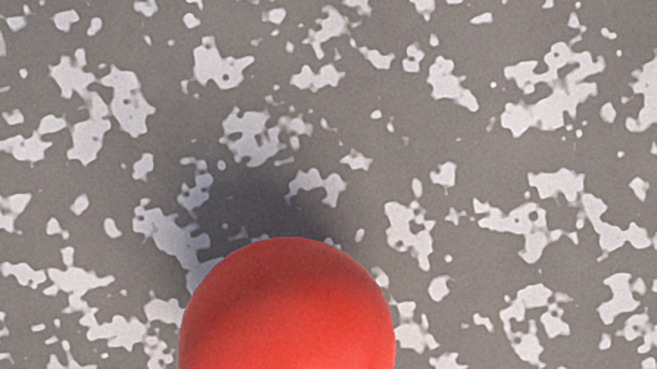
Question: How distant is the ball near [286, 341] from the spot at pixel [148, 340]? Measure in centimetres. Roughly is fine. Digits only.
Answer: 9

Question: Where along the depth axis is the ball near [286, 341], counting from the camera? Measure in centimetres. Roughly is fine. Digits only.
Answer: 18

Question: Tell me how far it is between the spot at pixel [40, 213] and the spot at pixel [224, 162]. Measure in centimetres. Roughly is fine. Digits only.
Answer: 7

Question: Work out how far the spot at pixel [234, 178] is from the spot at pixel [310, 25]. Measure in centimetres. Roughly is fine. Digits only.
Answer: 6

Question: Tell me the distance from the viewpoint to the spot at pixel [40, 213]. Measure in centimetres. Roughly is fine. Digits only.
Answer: 24

